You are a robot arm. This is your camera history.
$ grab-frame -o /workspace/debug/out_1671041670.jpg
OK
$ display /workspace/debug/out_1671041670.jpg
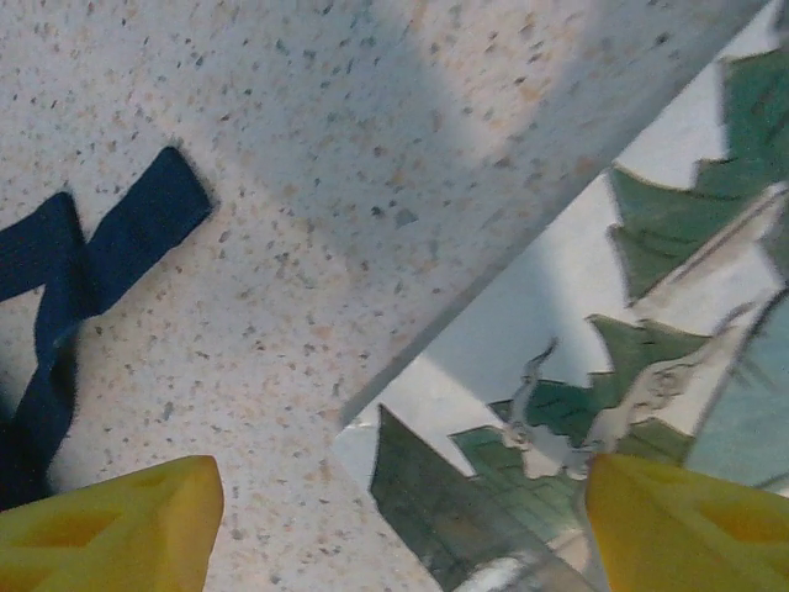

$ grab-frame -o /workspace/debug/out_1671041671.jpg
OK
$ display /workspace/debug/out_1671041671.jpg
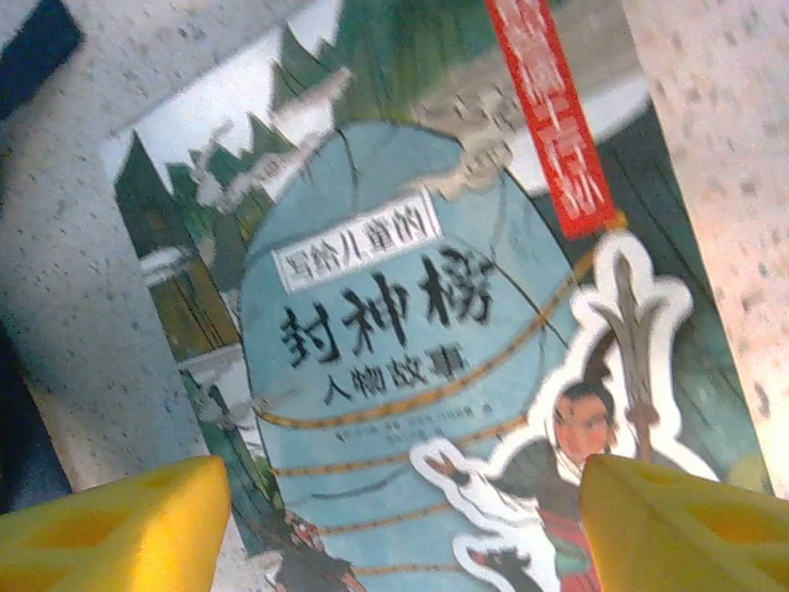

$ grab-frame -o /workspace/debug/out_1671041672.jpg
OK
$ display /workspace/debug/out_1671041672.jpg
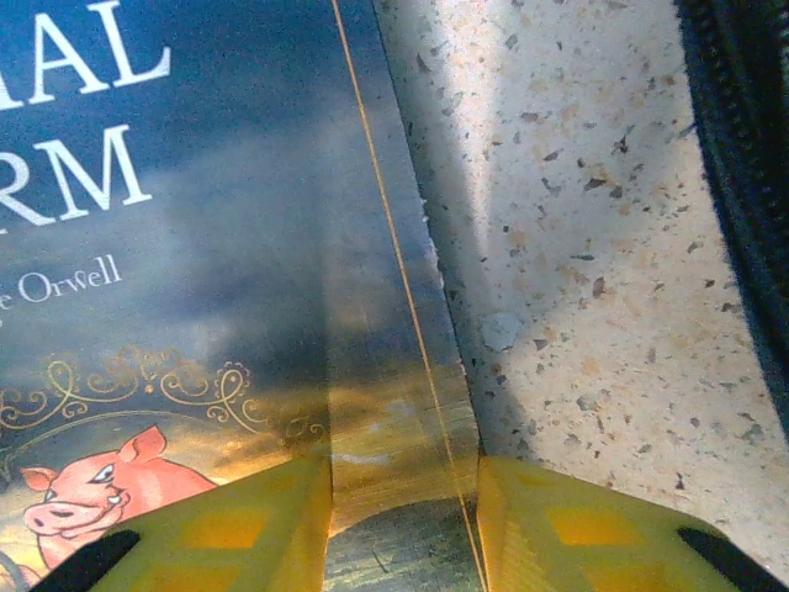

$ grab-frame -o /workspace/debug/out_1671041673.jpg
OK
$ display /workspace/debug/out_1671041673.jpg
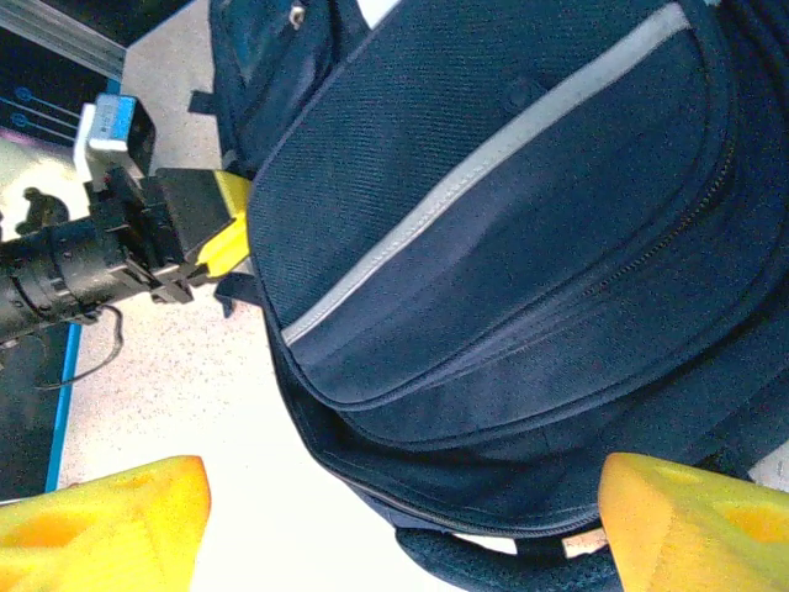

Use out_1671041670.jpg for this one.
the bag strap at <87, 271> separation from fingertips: 12.0 cm.
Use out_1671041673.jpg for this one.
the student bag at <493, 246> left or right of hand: Right.
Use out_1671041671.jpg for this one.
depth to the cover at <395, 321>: 14.7 cm.
